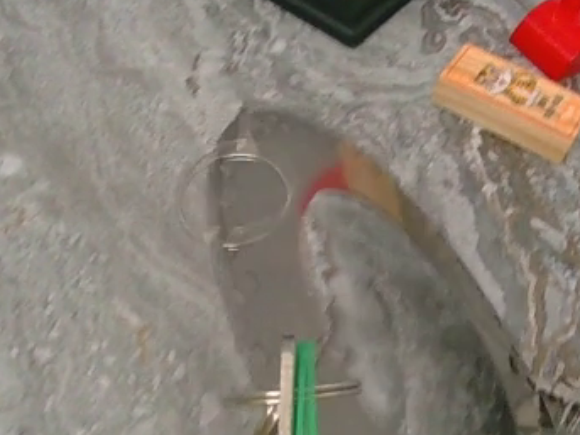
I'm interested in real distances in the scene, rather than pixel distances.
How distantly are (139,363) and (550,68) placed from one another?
0.720 feet

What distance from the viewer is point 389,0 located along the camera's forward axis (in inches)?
12.29

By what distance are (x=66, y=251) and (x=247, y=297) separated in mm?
67

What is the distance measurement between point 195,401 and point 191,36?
6.76 inches

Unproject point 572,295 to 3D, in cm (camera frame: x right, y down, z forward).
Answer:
(10.1, 2.8, 23.7)

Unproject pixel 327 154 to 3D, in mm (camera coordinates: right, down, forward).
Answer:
(15, -25, 268)

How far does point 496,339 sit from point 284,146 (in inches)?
4.34

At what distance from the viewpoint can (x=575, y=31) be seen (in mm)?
296

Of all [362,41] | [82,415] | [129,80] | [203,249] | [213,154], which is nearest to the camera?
[82,415]

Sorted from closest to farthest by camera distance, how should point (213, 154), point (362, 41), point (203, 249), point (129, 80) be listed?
point (203, 249), point (213, 154), point (129, 80), point (362, 41)

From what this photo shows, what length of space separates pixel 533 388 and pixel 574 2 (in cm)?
18.4

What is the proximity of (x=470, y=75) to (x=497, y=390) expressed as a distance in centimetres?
13.3

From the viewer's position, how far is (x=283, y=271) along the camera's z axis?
235 millimetres

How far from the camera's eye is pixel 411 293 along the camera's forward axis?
23.3 centimetres

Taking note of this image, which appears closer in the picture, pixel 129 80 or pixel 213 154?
pixel 213 154

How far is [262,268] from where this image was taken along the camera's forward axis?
23.5 cm

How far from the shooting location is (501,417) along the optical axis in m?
0.208

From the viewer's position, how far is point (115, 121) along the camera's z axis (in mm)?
271

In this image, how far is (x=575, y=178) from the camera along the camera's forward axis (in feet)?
0.883

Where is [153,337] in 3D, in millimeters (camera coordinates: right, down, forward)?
(-45, 40, 217)

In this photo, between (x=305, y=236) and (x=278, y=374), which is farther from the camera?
(x=305, y=236)

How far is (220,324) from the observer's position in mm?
221

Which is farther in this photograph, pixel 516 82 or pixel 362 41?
pixel 362 41
